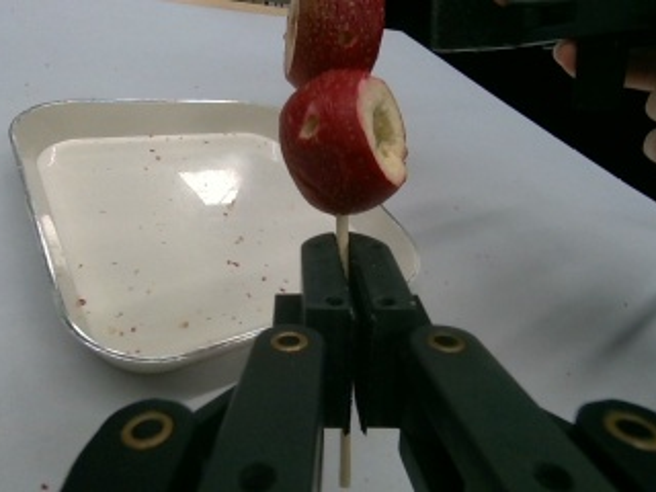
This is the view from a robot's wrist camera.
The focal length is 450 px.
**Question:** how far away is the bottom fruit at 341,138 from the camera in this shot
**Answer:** About 8.3 cm

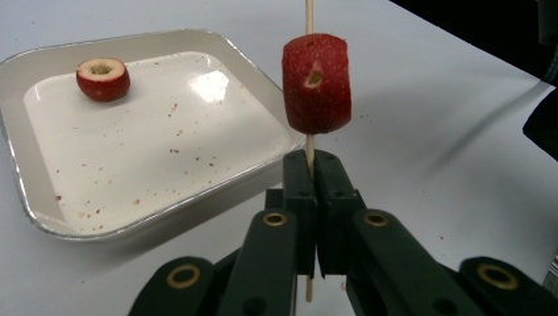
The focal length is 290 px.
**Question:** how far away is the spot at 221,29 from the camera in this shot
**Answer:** About 28.2 cm

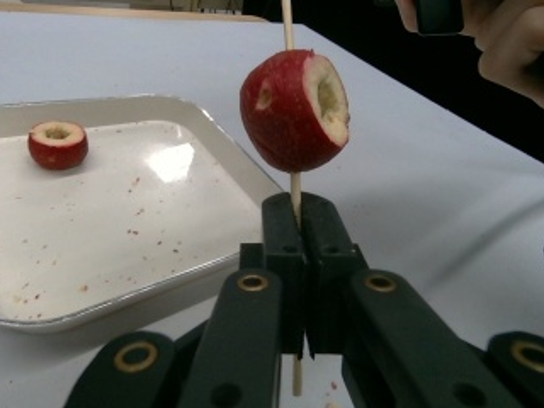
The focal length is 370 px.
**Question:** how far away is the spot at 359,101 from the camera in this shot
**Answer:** About 40.1 cm

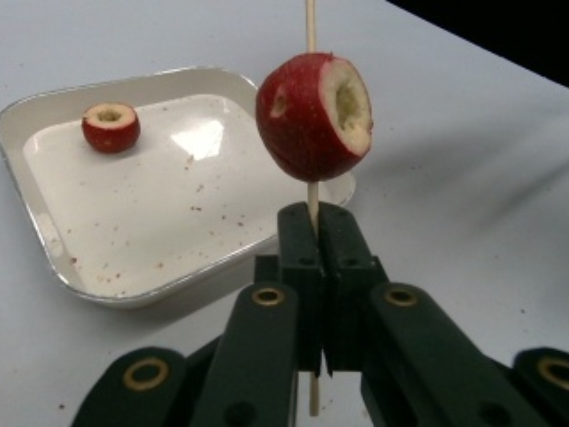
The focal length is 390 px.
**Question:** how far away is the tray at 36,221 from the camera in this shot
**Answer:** About 15.3 cm

